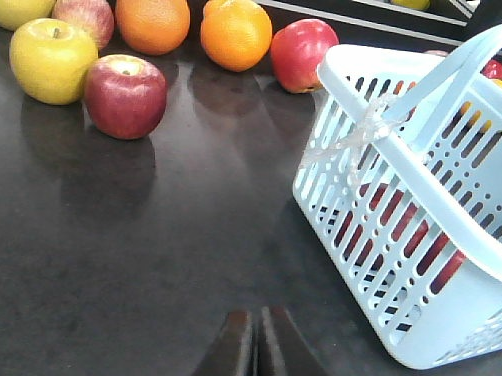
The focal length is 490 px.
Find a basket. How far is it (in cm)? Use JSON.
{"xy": [419, 301], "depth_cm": 36.0}
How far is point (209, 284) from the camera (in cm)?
40.5
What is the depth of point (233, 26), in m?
0.633
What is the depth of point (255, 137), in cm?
59.2
